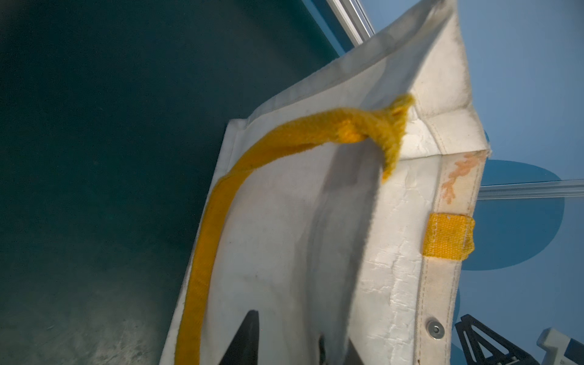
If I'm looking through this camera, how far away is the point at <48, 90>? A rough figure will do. Approximately 17cm.
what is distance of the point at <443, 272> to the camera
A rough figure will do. Estimated at 21cm.
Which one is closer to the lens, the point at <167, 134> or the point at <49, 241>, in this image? the point at <49, 241>
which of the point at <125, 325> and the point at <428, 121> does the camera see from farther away The point at <125, 325>, I'd say.
